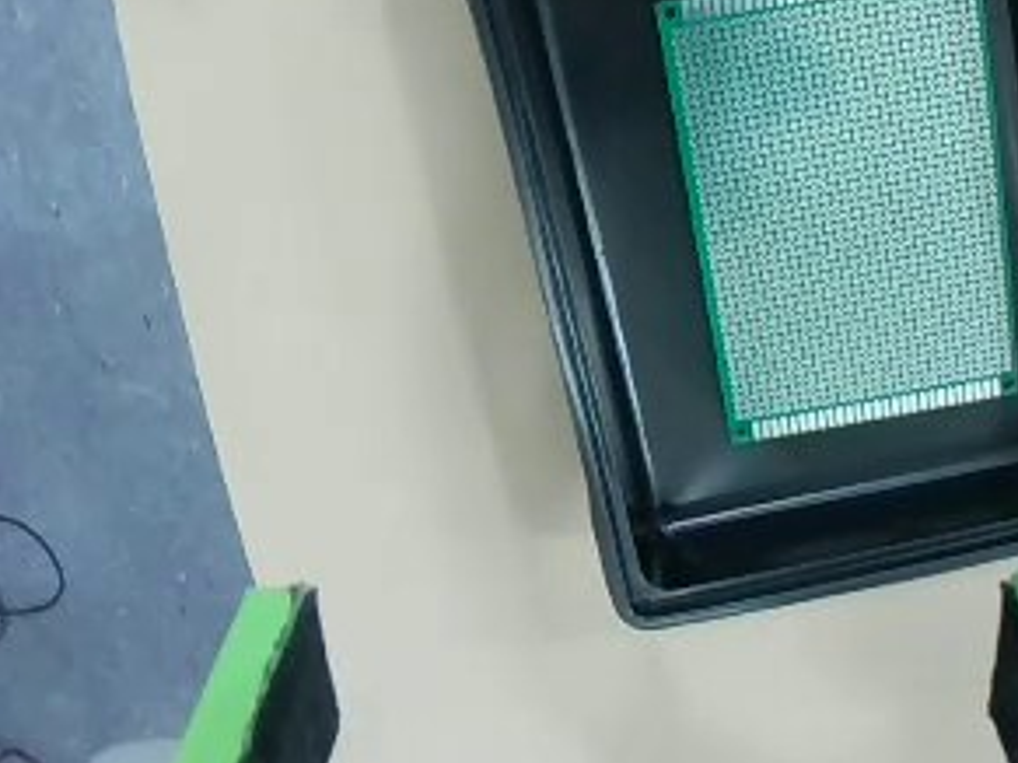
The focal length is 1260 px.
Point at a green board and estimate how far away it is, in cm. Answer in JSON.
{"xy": [827, 96], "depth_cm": 30.4}
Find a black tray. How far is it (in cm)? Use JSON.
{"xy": [711, 519], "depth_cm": 33.6}
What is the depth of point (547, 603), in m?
0.350
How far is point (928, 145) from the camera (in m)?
0.308
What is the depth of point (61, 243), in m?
1.205
